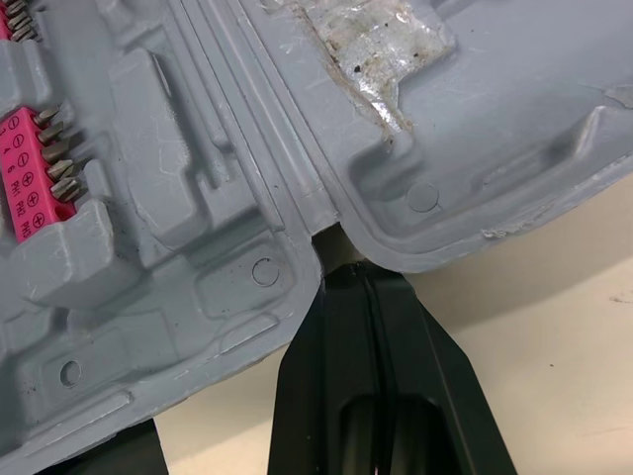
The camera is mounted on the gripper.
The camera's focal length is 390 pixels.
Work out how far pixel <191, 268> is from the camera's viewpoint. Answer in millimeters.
110
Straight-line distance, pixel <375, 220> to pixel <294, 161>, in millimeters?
25
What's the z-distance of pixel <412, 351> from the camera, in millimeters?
64
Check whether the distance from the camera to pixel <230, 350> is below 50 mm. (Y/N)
N
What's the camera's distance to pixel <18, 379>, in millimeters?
120
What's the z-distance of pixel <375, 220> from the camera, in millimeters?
92
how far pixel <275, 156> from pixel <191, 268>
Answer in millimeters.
40
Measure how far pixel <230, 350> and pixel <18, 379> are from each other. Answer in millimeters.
83
